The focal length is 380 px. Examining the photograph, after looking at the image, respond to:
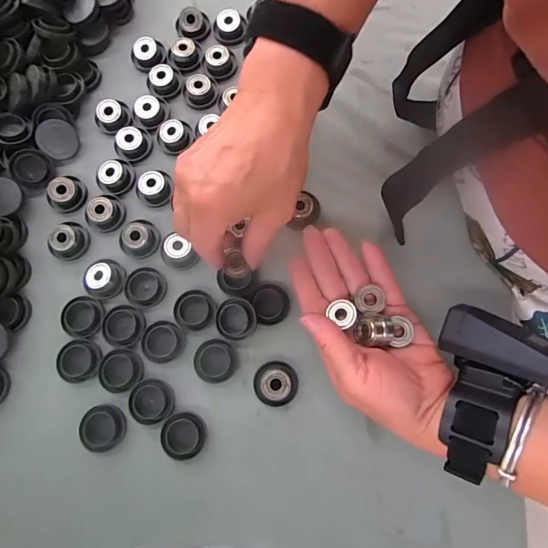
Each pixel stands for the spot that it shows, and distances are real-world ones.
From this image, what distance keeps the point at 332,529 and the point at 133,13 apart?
478mm

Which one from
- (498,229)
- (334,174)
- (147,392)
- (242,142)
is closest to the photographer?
(242,142)

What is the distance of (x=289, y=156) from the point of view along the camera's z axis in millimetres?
215

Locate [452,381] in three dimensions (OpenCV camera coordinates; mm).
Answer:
(117, 70, 249)

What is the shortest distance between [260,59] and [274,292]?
0.519ft

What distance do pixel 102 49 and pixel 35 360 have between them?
11.38 inches

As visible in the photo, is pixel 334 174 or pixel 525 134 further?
pixel 334 174

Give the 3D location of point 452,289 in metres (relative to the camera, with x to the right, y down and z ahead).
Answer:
(0.144, 0.013, 0.307)

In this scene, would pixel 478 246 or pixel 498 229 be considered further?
pixel 478 246

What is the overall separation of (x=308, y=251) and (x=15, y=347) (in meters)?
0.238

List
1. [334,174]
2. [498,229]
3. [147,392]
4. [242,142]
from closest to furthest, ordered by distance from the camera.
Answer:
[242,142] < [498,229] < [147,392] < [334,174]

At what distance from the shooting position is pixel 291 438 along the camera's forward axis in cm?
27.6

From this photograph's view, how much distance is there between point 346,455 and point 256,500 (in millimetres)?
69

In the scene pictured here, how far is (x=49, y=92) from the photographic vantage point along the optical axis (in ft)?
1.084

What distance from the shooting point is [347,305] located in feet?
0.864

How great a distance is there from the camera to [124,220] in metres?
0.324

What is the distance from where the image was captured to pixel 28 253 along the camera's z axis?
320 millimetres

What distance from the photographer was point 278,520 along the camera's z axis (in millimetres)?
255

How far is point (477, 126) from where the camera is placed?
0.745 feet

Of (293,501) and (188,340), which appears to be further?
(188,340)

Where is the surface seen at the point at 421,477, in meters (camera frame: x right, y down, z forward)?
(0.102, 0.140, 0.262)

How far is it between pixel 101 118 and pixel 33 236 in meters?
0.117

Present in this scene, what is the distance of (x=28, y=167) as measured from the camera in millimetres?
326
